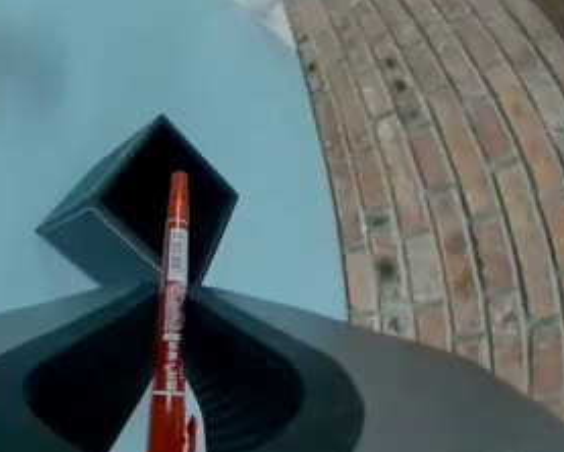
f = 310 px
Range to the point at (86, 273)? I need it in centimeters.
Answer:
21.3 cm
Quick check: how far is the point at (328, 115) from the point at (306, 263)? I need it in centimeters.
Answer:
34.6 cm
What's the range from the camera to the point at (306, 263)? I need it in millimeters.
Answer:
512 mm
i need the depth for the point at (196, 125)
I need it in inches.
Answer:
14.2 in
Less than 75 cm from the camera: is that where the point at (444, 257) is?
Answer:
yes
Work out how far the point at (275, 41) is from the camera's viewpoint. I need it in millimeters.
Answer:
654 mm
